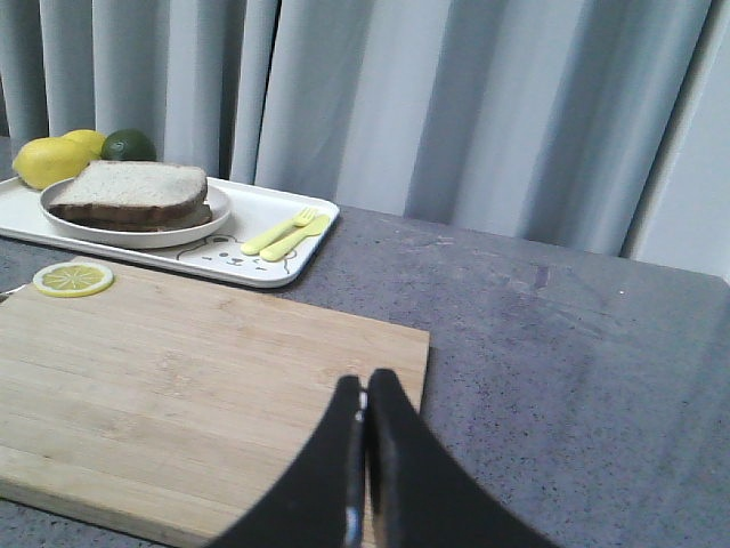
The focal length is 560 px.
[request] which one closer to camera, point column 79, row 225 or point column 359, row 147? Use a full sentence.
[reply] Of point column 79, row 225 and point column 359, row 147, the camera is closer to point column 79, row 225.
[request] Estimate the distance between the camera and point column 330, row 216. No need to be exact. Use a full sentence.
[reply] The distance from the camera to point column 330, row 216 comes out to 728 millimeters.
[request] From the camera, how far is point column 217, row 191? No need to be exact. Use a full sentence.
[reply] Point column 217, row 191 has a depth from the camera of 703 millimeters.
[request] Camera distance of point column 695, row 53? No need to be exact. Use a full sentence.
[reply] From the lens, point column 695, row 53 is about 683 millimeters away.
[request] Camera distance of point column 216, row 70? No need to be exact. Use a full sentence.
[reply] Seen from the camera, point column 216, row 70 lies at a depth of 772 millimeters.
